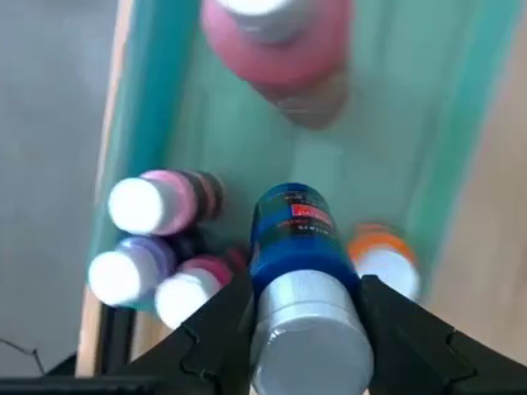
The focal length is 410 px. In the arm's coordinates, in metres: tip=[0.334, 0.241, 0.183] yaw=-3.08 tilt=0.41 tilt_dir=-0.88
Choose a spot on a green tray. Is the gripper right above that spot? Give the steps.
Green tray: at (384, 163)
Spot straight below the gripper: (307, 302)
Offset right in the image ≈ 0.023 m
Offset up in the image ≈ 0.059 m
Image right, in the arm's axes = (cos(yaw), sin(yaw)) = (cos(-3.08), sin(-3.08)) = (-0.998, -0.062)
Image up, in the arm's axes = (-sin(yaw), cos(yaw)) = (0.062, -0.998)
Move = offset right * image right + offset up * image up = 0.023 * (-0.998, -0.062) + 0.059 * (0.062, -0.998) = (-0.019, -0.060) m
Goal = tip + move = (0.334, 0.241) + (-0.019, -0.060) = (0.315, 0.181) m
Length of the move = sqrt((-0.019)^2 + (-0.060)^2) = 0.063 m
Lined up (within 0.02 m)? 0.063 >= 0.02, so no
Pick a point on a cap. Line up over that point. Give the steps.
Cap: at (313, 358)
Spot straight below the gripper: (307, 302)
Offset right in the image ≈ 0.006 m
Offset up in the image ≈ -0.006 m
Image right, in the arm's axes = (cos(yaw), sin(yaw)) = (cos(-3.08), sin(-3.08)) = (-0.998, -0.062)
Image up, in the arm's axes = (-sin(yaw), cos(yaw)) = (0.062, -0.998)
Move = offset right * image right + offset up * image up = 0.006 * (-0.998, -0.062) + (-0.006) * (0.062, -0.998) = (-0.006, 0.006) m
Goal = tip + move = (0.334, 0.241) + (-0.006, 0.006) = (0.328, 0.247) m
Length of the move = sqrt((-0.006)^2 + 0.006^2) = 0.008 m
Lined up before the move (within 0.02 m)? 0.008 < 0.02, so yes
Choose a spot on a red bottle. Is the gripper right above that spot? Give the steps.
Red bottle: at (276, 38)
Spot straight below the gripper: (307, 302)
Offset right in the image ≈ -0.011 m
Offset up in the image ≈ 0.077 m
Image right, in the arm's axes = (cos(yaw), sin(yaw)) = (cos(-3.08), sin(-3.08)) = (-0.998, -0.062)
Image up, in the arm's axes = (-sin(yaw), cos(yaw)) = (0.062, -0.998)
Move = offset right * image right + offset up * image up = -0.011 * (-0.998, -0.062) + 0.077 * (0.062, -0.998) = (0.016, -0.076) m
Goal = tip + move = (0.334, 0.241) + (0.016, -0.076) = (0.350, 0.165) m
Length of the move = sqrt(0.016^2 + (-0.076)^2) = 0.078 m
Lined up (within 0.02 m)? 0.078 >= 0.02, so no
